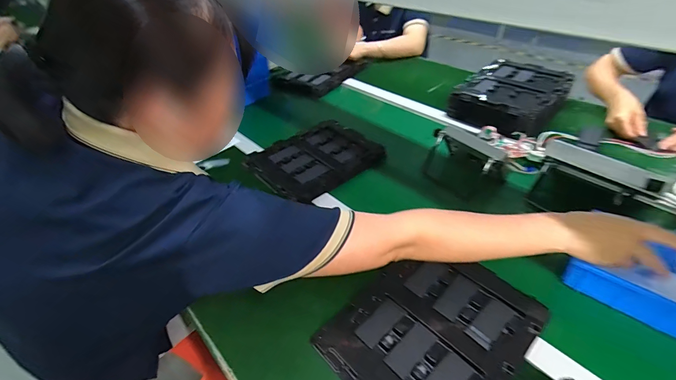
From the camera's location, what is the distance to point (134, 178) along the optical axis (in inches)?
15.22

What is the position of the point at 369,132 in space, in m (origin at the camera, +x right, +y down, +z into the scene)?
(0.087, -0.157, 0.922)

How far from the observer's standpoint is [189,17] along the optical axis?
1.221 feet

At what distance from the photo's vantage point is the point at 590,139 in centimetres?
78.5

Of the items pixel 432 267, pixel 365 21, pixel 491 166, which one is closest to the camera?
pixel 432 267

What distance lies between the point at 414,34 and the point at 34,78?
117.6 cm

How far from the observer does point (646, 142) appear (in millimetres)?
750

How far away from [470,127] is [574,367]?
58.7 cm

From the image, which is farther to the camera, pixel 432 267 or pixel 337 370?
pixel 432 267

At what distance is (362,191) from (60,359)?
581mm

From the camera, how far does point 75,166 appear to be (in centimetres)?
37.5

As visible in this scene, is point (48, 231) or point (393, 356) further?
point (393, 356)

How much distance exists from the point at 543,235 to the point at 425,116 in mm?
547

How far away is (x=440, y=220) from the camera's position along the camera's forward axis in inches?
17.49

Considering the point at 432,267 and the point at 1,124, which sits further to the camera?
the point at 432,267

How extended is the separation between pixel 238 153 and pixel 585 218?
70.5cm

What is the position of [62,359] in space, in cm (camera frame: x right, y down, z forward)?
(-42.4, 26.0, 52.1)

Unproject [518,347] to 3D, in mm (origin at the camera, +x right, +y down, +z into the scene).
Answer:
(243, 211, 455)

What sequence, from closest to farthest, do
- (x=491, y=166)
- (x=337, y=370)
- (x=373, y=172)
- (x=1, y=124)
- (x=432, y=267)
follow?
1. (x=1, y=124)
2. (x=337, y=370)
3. (x=432, y=267)
4. (x=491, y=166)
5. (x=373, y=172)

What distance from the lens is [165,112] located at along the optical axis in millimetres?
381

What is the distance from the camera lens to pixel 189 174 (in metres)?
0.420

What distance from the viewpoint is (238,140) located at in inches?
35.60

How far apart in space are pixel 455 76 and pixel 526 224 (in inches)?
35.53
